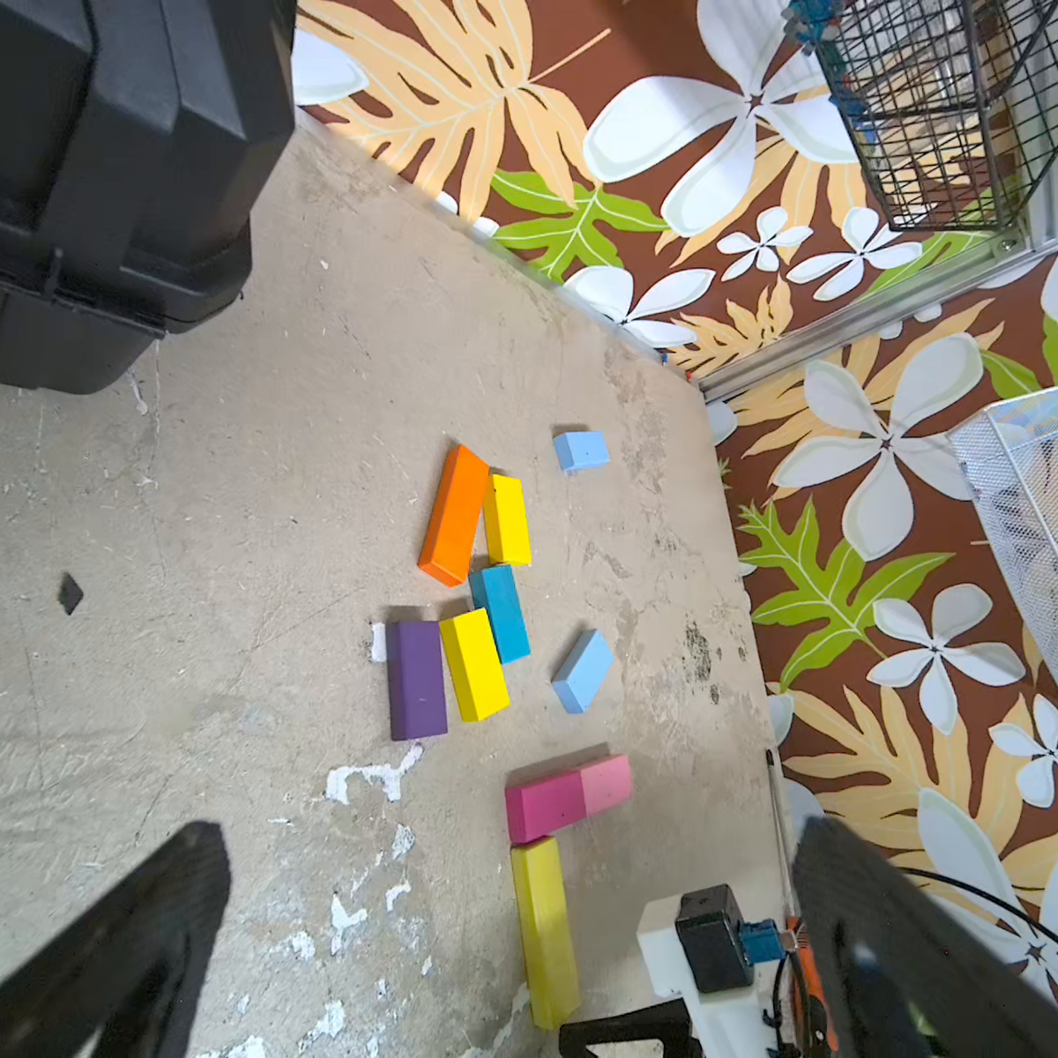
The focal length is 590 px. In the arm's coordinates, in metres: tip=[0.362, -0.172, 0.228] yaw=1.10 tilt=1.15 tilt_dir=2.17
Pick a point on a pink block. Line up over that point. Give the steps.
Pink block: pixel (607, 784)
Spot straight below the gripper: (112, 845)
Error right in the image ≈ 0.301 m
Error up in the image ≈ 0.033 m
Image right, in the arm's axes = (cos(yaw), sin(yaw)) = (cos(1.10), sin(1.10)) = (0.454, 0.891)
Image up, in the arm's axes = (-sin(yaw), cos(yaw)) = (-0.891, 0.454)
Move = error right · image right + error up · image up = 0.301 · (0.454, 0.891) + 0.033 · (-0.891, 0.454) = (0.107, 0.283) m
Target = tip + move = (0.362, -0.172) + (0.107, 0.283) = (0.469, 0.111) m
Length of the move = √(0.107² + 0.283²) = 0.303 m
Lined up before moving (within 0.02 m)? 0.303 ≥ 0.02, so no
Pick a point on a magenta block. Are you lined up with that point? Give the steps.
Magenta block: pixel (542, 804)
Spot straight below the gripper: (112, 845)
Error right in the image ≈ 0.232 m
Error up in the image ≈ 0.019 m
Image right, in the arm's axes = (cos(yaw), sin(yaw)) = (cos(1.10), sin(1.10)) = (0.454, 0.891)
Image up, in the arm's axes = (-sin(yaw), cos(yaw)) = (-0.891, 0.454)
Move = error right · image right + error up · image up = 0.232 · (0.454, 0.891) + 0.019 · (-0.891, 0.454) = (0.088, 0.215) m
Target = tip + move = (0.362, -0.172) + (0.088, 0.215) = (0.450, 0.043) m
Length of the move = √(0.088² + 0.215²) = 0.232 m
Lined up (within 0.02 m)? 0.232 ≥ 0.02, so no
